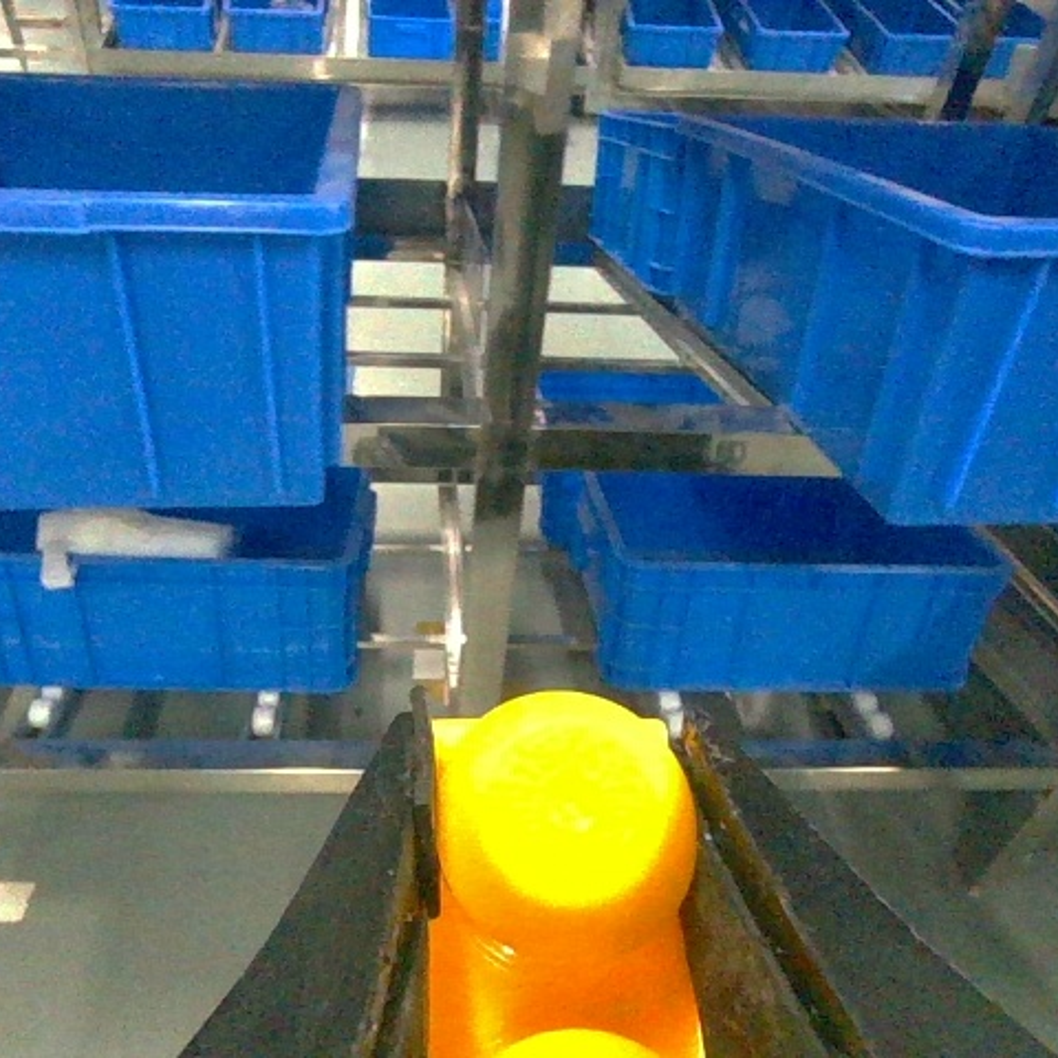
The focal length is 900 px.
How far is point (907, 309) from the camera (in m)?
0.48
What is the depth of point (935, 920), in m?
1.11
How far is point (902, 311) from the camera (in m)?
0.48
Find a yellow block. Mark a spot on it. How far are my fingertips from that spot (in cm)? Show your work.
Where the fingertips would meet: pixel (547, 754), depth ≈ 10.0 cm
Yellow block: pixel (560, 847), depth ≈ 8.3 cm
Ahead = object depth − fingertip depth = 8.3 − 10.0 = -1.7 cm
Right of the fingertips ≈ 0.0 cm
Down from the fingertips ≈ 0.5 cm
Straight-line distance = √(ahead² + right² + down²) = √((-1.7)² + 0.0² + 0.5²) = 1.8 cm
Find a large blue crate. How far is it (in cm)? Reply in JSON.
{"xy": [54, 289], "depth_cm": 41.3}
